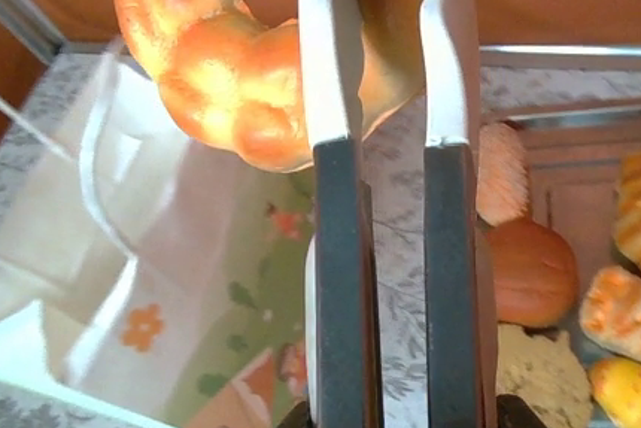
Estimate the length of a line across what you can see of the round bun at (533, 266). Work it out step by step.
Real size ≈ 9.2 cm
Edge pixels: (527, 218), (542, 326)
Apparent size = √((542 − 527)² + (326 − 218)²) = 109 px
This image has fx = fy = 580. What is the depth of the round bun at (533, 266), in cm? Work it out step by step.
Depth = focal length × real size ÷ apparent size = 580 × 9.2 ÷ 109 = 49.0 cm
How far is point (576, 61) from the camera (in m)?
0.621
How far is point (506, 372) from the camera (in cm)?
45.2
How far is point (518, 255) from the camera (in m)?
0.469
